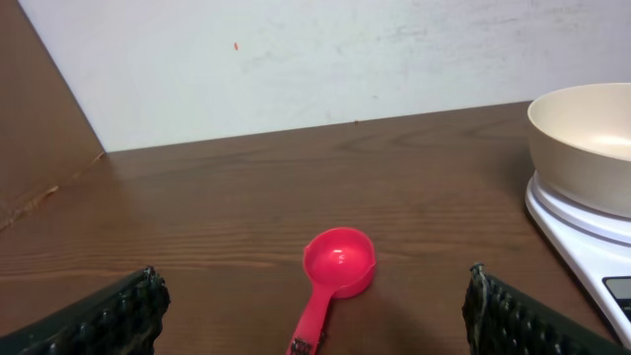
How far left or right should I steer the arm to line up with the white scale at (588, 233)?
Answer:
right by 0.226 meters
The red scoop at (338, 260) closer than 0.4 meters to the fingertips? Reply YES or NO.
Answer:
YES
Would a 0.1 meters advance of the TCP along its approach vector fall short of the white scale at (588, 233)? Reply YES or NO.
Answer:
YES
